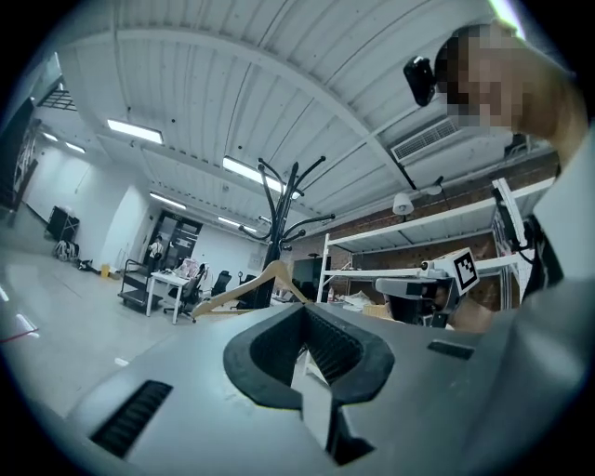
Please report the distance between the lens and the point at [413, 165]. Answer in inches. 48.1 inches
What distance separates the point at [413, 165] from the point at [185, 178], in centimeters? 430.8 centimeters
